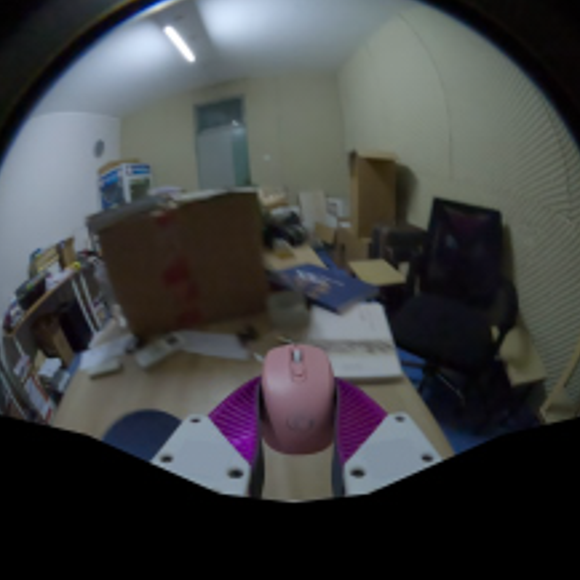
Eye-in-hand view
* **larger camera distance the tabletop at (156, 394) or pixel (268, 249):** Pixel (268, 249)
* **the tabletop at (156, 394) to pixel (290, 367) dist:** 390 millimeters
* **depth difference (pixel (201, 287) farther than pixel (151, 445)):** 281 millimeters
